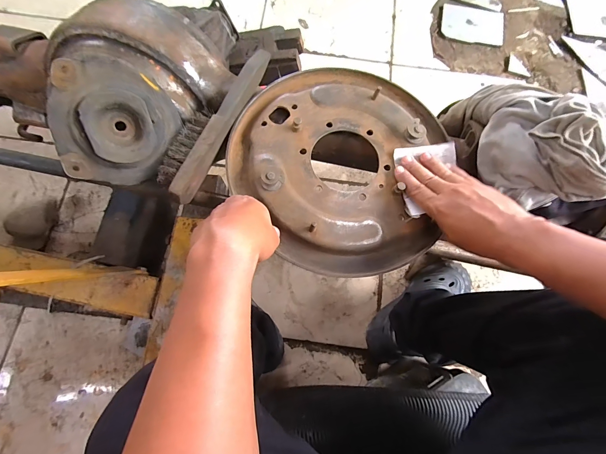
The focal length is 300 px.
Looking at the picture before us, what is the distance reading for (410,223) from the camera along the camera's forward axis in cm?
38.0

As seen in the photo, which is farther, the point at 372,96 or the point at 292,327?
the point at 292,327

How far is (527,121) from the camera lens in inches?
14.66

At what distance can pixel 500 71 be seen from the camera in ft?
2.864

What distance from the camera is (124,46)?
0.361m

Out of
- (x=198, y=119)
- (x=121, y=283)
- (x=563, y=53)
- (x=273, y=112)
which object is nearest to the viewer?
(x=198, y=119)

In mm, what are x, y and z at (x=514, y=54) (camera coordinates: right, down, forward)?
(639, -520, 899)

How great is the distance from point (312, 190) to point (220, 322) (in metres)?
0.214

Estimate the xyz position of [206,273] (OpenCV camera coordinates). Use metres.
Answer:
(-0.071, 0.034, 0.219)

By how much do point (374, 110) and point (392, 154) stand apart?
0.072 meters

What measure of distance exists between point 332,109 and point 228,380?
0.356 m

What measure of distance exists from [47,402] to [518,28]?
1.553 metres

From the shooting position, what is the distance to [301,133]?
1.322 ft

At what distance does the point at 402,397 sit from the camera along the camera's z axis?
443mm

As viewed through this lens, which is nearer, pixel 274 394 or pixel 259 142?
pixel 259 142

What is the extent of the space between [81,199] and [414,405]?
33.01 inches

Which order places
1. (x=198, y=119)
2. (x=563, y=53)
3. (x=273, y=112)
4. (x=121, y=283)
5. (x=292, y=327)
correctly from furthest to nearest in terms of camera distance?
1. (x=563, y=53)
2. (x=292, y=327)
3. (x=121, y=283)
4. (x=273, y=112)
5. (x=198, y=119)

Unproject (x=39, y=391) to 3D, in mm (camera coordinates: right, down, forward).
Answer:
(-547, 341, 617)

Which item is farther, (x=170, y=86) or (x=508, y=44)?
(x=508, y=44)

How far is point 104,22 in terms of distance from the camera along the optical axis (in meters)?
0.347

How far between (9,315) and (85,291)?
302 millimetres

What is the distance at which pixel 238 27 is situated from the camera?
0.892m

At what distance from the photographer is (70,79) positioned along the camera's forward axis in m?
0.318
